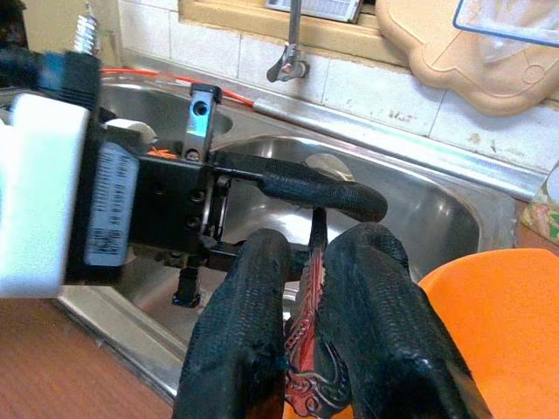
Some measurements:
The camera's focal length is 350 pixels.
[INFO] line length the point at x=419, y=108 to the point at x=120, y=370 (cm): 49.3
[INFO] distance from camera to the point at x=349, y=136 (cm): 54.7
[INFO] closer to camera (the point at x=169, y=90 vs the point at x=470, y=105): point at x=470, y=105
[INFO] Euclidean the point at x=470, y=105–the point at x=349, y=136 (cm): 16.9
[INFO] the point at x=260, y=296–the point at x=169, y=90 distance (cm): 69.1
